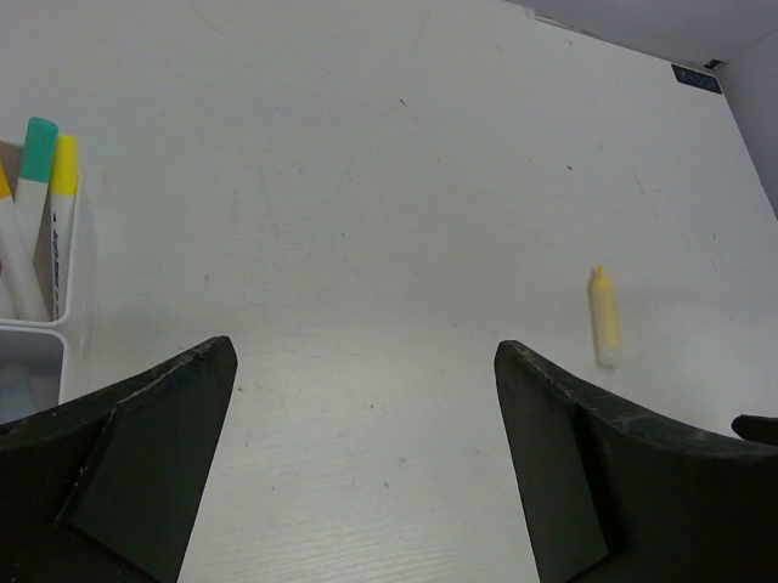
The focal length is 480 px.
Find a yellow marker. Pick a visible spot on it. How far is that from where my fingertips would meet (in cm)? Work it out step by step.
Where the fingertips would meet: pixel (362, 349), depth ≈ 14.9 cm
Yellow marker: pixel (605, 328), depth ≈ 45.9 cm
Forward = object depth - fingertip depth = 45.9 - 14.9 = 31.0 cm
Right of the fingertips ≈ 22.4 cm
Down from the fingertips ≈ 1.5 cm
Total distance = sqrt(forward^2 + right^2 + down^2) = sqrt(31.0^2 + 22.4^2 + 1.5^2) = 38.3 cm
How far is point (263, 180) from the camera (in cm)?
37.6
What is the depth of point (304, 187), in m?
0.388
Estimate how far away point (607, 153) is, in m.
0.565
